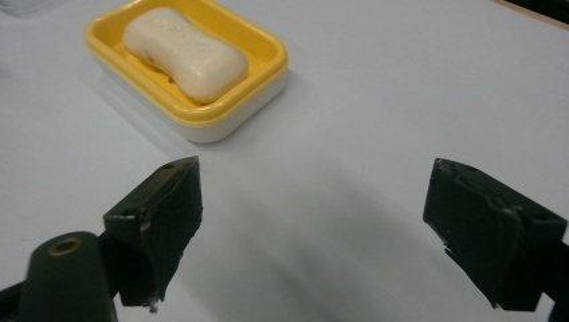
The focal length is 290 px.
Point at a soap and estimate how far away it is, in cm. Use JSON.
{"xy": [204, 63], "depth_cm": 18.3}
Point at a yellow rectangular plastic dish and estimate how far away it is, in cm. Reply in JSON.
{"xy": [204, 122], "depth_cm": 17.1}
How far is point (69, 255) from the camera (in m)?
0.056
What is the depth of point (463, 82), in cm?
25.1
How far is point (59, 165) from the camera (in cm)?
18.6
